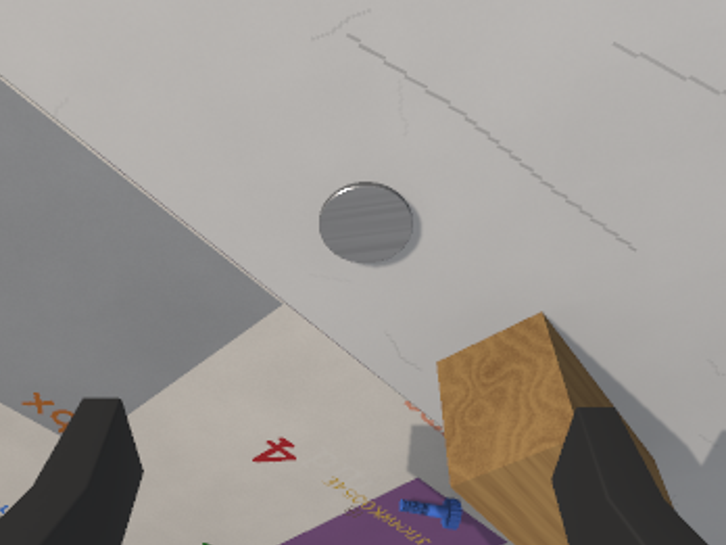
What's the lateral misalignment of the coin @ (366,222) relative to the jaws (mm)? 3 millimeters to the right
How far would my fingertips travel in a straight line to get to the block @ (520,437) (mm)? approximately 46 millimeters
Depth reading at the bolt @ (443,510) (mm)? approximately 211 millimeters
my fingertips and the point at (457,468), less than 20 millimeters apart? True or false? false
